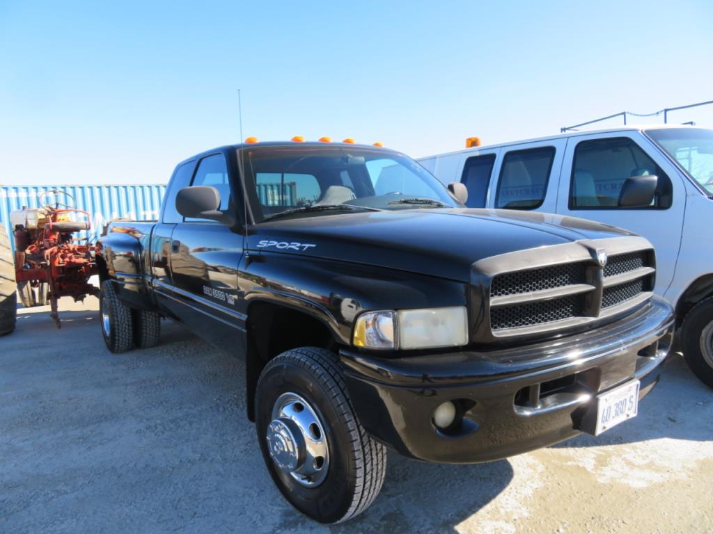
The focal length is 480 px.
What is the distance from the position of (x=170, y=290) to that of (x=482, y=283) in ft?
8.92

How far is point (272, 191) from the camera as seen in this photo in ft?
9.52

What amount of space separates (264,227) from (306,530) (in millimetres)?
1487

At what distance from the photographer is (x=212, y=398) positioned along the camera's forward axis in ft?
12.0

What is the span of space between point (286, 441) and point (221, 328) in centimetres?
108

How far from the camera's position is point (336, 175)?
3.11 metres

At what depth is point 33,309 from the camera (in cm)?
791

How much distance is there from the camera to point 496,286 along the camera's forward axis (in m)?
1.81

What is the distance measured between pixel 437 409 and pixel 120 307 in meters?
4.11

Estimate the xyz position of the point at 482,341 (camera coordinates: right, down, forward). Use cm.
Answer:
(47, 27, 176)

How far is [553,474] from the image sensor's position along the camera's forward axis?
2.52 m

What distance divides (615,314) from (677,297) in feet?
6.01

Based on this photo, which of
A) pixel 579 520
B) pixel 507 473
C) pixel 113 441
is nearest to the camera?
pixel 579 520

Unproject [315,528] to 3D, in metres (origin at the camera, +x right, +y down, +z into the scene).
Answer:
(-0.18, 1.17, 2.13)

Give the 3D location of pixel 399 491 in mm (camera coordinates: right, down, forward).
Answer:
(214, 1127, 2385)

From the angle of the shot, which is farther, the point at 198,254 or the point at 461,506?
the point at 198,254

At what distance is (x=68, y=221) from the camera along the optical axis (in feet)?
23.0

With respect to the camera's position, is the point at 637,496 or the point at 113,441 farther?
the point at 113,441

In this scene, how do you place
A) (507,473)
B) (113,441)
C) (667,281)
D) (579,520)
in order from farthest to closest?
(667,281) → (113,441) → (507,473) → (579,520)

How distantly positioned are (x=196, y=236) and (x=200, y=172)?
68 centimetres

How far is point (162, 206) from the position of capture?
4.14 m

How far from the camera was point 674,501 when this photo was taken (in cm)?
227
